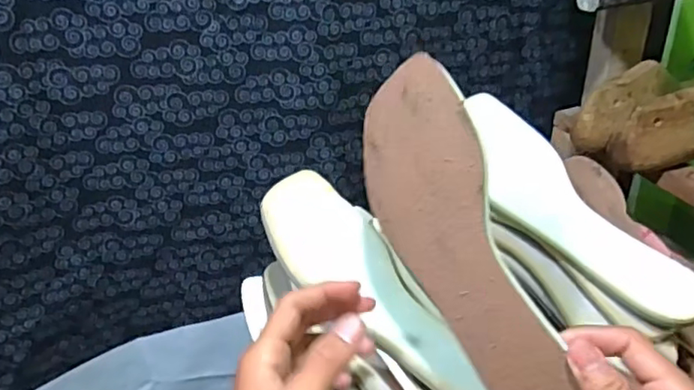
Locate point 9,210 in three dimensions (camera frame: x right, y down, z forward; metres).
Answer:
(-0.367, 0.017, 0.639)

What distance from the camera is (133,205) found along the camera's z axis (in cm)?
71.2

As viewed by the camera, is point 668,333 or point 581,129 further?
point 581,129

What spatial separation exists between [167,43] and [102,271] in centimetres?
29.8

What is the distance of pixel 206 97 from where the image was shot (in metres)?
0.680

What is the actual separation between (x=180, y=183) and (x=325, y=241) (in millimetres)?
320

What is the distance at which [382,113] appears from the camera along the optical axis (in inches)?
15.89

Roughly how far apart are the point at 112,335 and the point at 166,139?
29.0 cm

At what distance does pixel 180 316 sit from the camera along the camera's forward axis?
0.817 meters

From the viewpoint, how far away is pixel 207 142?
2.323ft

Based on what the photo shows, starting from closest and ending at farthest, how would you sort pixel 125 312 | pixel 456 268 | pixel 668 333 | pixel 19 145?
1. pixel 456 268
2. pixel 668 333
3. pixel 19 145
4. pixel 125 312

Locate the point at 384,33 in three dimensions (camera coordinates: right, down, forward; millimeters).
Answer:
(45, -194, 720)

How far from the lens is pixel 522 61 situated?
824 mm

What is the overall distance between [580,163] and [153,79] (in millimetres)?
458

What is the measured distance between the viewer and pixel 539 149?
50.7 cm

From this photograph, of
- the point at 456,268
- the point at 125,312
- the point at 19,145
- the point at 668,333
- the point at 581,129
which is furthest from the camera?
the point at 125,312

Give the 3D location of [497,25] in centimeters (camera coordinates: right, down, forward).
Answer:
(19.5, -22.1, 78.2)

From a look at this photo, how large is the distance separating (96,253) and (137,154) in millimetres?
140

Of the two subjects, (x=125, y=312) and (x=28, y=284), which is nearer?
(x=28, y=284)

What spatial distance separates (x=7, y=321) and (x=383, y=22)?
1.855 ft

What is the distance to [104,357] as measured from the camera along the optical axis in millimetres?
801

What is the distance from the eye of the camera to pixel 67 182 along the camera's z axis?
0.669 metres

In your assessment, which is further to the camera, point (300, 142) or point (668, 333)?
point (300, 142)
